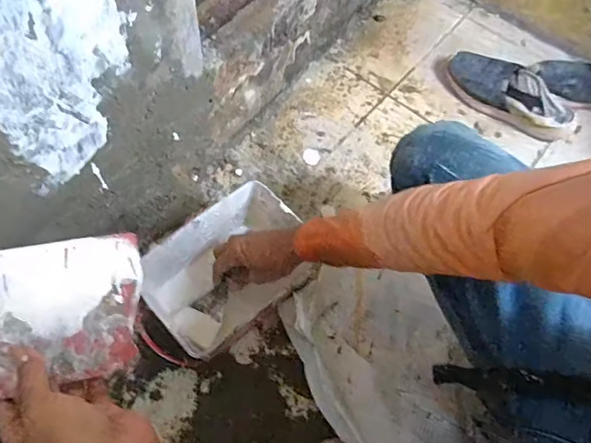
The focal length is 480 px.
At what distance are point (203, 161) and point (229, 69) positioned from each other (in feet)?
0.581

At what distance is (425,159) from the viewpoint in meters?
0.575

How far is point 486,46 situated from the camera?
3.582 feet

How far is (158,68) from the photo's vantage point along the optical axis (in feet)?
2.102

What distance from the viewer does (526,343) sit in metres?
0.490

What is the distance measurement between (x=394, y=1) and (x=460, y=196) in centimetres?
81.1

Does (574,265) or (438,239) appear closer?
(574,265)

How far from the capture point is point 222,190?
878 millimetres

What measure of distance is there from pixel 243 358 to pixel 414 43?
0.762 metres

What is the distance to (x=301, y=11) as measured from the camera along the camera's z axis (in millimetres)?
862

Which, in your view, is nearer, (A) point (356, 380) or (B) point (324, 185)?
(A) point (356, 380)

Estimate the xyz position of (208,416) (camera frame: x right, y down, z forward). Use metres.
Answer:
(-0.129, 0.289, 0.709)

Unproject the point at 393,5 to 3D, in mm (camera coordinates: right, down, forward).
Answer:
(218, -485, 1109)

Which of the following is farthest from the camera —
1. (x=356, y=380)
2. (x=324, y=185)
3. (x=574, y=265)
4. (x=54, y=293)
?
(x=324, y=185)

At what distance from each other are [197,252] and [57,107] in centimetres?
32.1

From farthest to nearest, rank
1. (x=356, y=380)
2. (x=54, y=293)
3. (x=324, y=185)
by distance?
(x=324, y=185), (x=356, y=380), (x=54, y=293)

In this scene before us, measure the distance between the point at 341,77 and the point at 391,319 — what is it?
509 millimetres

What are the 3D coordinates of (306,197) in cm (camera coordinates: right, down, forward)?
(2.0, -4.3, 88.2)

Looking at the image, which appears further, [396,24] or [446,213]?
[396,24]

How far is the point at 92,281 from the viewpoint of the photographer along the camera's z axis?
1.452 ft

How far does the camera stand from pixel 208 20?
832mm

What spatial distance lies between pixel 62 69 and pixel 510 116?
2.652 ft

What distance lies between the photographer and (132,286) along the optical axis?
1.486 ft
